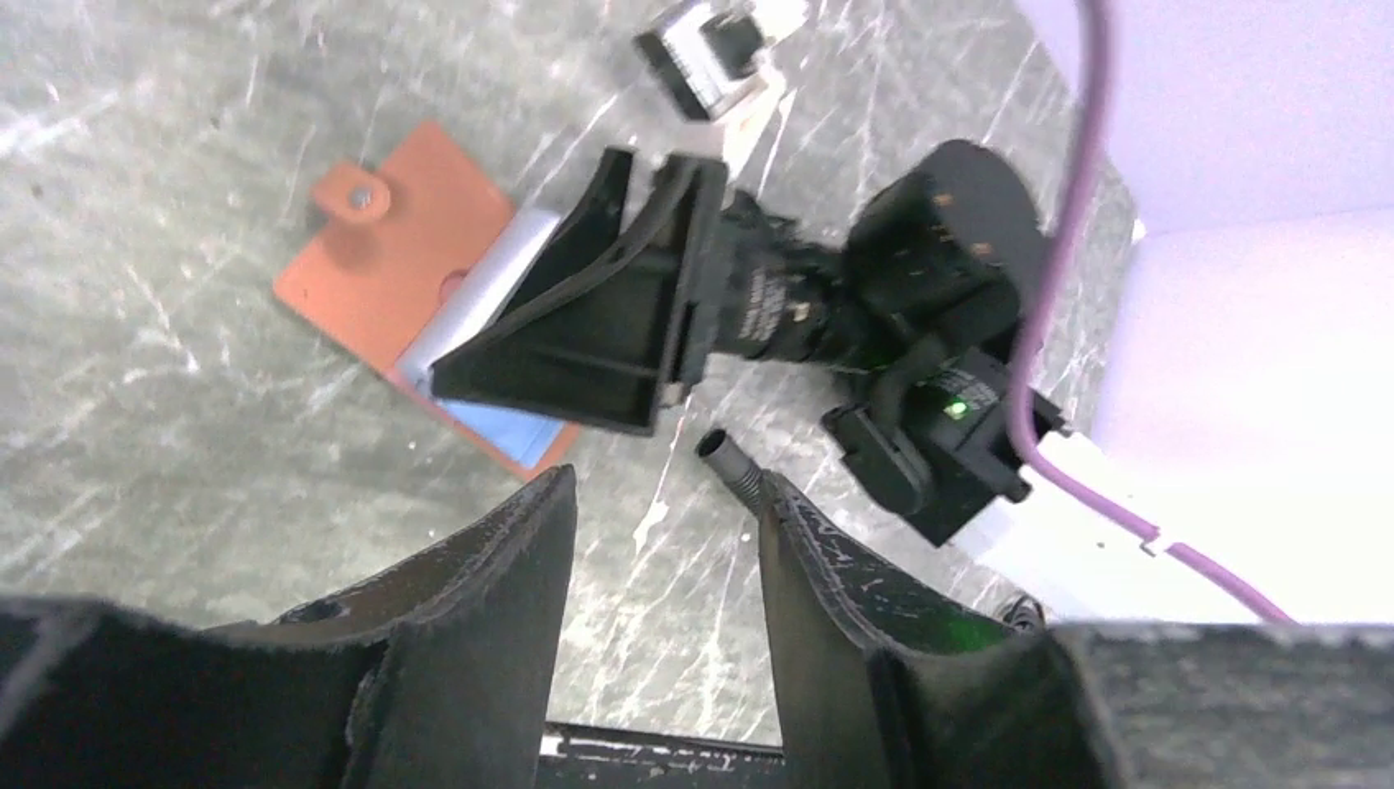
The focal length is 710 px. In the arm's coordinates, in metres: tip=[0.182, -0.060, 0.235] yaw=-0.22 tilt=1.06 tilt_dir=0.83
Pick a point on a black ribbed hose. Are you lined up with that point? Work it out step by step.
Black ribbed hose: at (724, 456)
Where the gripper would land if lowered straight down: (353, 424)
Gap right in the image ≈ 0.209 m
Gap up in the image ≈ -0.026 m
Image right, in the arm's axes = (cos(yaw), sin(yaw)) = (cos(-0.22), sin(-0.22)) = (0.976, -0.218)
Image up, in the arm's axes = (-sin(yaw), cos(yaw)) = (0.218, 0.976)
Move = gap right * image right + gap up * image up = 0.209 * (0.976, -0.218) + (-0.026) * (0.218, 0.976) = (0.198, -0.071) m
New position = tip + move = (0.182, -0.060) + (0.198, -0.071) = (0.380, -0.131) m
Distance to move = sqrt(0.198^2 + (-0.071)^2) = 0.210 m
Lined up (within 0.02 m)? 0.210 >= 0.02, so no
